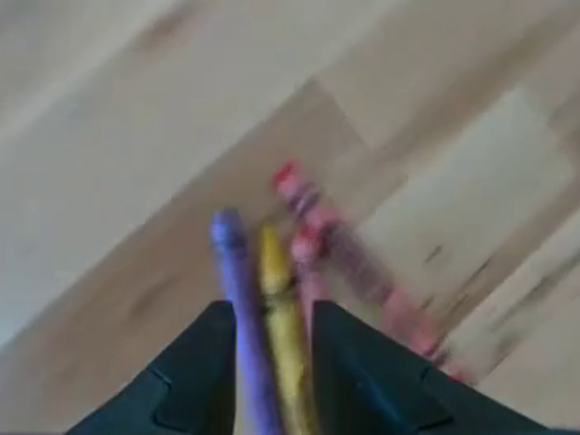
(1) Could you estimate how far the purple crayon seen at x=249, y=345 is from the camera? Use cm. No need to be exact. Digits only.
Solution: 16
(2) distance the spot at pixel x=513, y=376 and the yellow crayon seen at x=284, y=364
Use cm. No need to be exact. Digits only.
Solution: 7
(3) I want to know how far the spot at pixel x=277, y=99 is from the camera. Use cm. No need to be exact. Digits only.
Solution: 16
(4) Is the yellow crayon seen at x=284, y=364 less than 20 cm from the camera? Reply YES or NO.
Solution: YES
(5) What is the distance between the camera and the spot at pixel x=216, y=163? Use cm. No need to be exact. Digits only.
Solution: 16
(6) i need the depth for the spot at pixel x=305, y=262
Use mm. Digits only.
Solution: 161
